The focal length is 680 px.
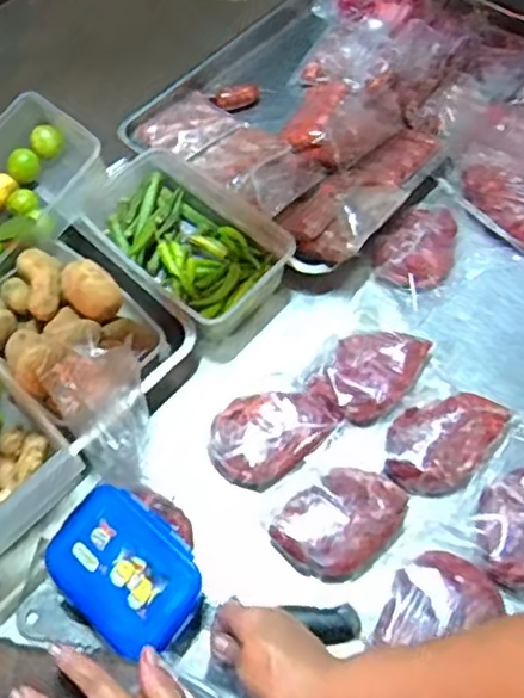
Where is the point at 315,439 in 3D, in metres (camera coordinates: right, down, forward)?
(0.053, 0.090, 0.742)

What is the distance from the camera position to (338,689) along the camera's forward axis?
0.516 metres

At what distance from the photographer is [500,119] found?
86.3 centimetres

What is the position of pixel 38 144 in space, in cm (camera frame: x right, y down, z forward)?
(-29.1, -26.5, 82.7)

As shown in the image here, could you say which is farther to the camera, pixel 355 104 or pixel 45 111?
pixel 355 104

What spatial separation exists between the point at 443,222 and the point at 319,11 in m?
0.452

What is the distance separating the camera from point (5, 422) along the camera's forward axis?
2.396 ft

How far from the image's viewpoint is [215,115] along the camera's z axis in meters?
0.949

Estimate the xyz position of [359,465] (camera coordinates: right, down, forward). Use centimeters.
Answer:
(9.8, 11.5, 73.9)

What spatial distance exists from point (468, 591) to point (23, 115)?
71.6 cm

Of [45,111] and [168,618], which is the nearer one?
[168,618]

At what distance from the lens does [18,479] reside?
654 millimetres

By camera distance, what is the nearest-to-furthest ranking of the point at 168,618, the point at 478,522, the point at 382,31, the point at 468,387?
the point at 168,618
the point at 478,522
the point at 468,387
the point at 382,31

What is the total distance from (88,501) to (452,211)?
559 millimetres

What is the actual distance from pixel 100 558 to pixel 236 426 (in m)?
0.190

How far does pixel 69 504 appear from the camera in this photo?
2.406ft

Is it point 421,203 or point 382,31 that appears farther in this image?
point 382,31

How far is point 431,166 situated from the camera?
2.876 ft

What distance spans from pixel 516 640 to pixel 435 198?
0.561 metres

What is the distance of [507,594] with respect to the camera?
692 millimetres

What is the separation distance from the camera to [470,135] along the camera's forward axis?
86.2 centimetres

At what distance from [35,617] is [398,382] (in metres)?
0.438

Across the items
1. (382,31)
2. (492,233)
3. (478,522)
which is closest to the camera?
(478,522)
